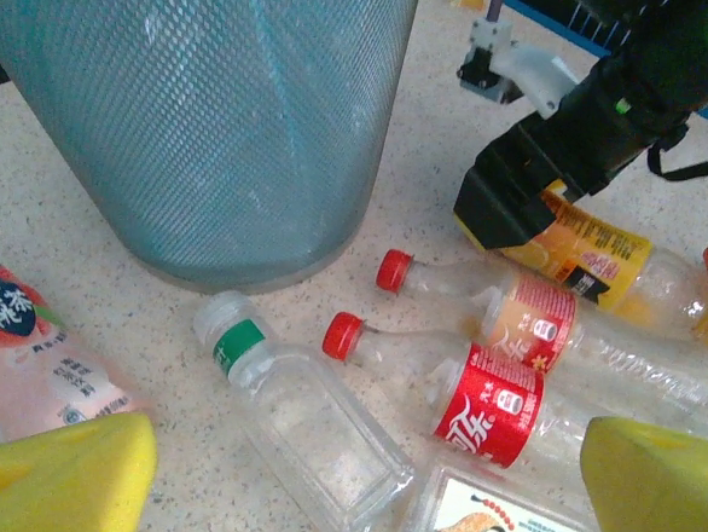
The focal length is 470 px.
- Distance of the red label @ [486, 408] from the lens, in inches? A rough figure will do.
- around 10 inches
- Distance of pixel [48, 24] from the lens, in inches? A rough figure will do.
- around 7 inches
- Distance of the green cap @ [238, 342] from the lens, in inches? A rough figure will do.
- around 11 inches
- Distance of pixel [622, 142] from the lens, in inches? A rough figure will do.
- around 10 inches
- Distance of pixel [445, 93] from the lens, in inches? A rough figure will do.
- around 20 inches
